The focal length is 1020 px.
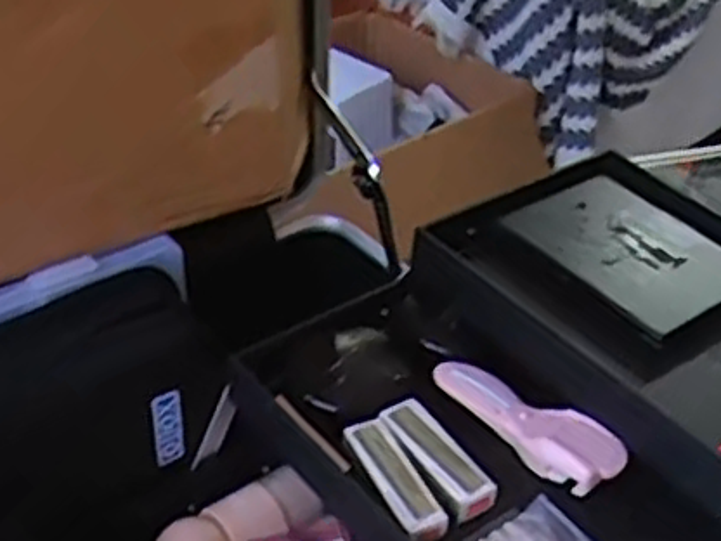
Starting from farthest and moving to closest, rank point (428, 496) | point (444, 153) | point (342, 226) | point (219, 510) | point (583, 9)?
point (444, 153) → point (583, 9) → point (342, 226) → point (219, 510) → point (428, 496)

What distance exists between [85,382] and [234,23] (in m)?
0.196

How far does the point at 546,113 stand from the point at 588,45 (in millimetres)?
122

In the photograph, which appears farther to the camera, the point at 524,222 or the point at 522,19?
the point at 522,19

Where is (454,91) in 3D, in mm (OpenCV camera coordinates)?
(159, -301, 1712)

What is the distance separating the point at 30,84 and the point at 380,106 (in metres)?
1.170

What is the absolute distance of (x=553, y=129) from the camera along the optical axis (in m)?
1.619

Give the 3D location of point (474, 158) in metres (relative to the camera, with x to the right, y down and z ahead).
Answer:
(0.189, -0.187, 1.700)

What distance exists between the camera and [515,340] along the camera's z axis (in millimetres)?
511

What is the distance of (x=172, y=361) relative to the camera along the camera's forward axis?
53.7 centimetres

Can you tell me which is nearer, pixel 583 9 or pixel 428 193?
pixel 583 9

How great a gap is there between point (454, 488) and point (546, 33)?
49.39 inches

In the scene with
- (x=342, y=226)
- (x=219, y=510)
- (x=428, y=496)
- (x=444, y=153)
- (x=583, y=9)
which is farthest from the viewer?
(x=444, y=153)

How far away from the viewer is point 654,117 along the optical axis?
168.6 cm

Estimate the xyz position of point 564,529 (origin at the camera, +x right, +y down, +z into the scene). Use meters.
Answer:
(0.089, 0.113, 0.446)

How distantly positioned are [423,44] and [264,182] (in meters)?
1.160

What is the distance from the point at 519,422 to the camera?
19.37 inches

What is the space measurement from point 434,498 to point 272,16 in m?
0.261

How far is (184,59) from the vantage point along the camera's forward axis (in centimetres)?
49.7

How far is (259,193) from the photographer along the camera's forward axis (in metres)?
0.582

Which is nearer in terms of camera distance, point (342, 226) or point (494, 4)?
point (342, 226)

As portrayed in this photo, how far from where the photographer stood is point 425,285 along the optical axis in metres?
0.552

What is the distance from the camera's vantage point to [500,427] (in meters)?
0.496
